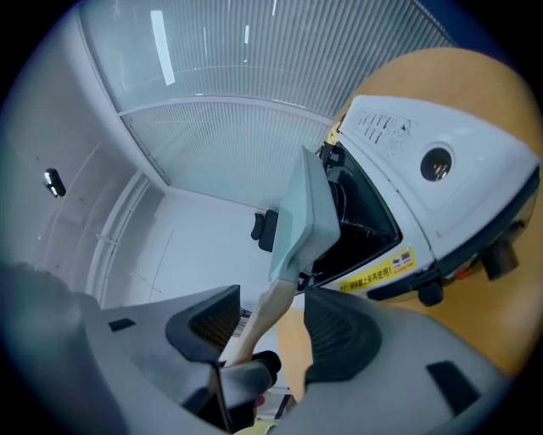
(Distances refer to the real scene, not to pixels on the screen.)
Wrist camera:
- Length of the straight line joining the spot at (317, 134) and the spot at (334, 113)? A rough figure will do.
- 142 millimetres
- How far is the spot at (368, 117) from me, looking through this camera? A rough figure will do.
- 92 millimetres
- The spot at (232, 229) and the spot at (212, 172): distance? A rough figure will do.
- 751 millimetres
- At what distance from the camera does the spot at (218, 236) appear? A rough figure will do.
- 1548 millimetres
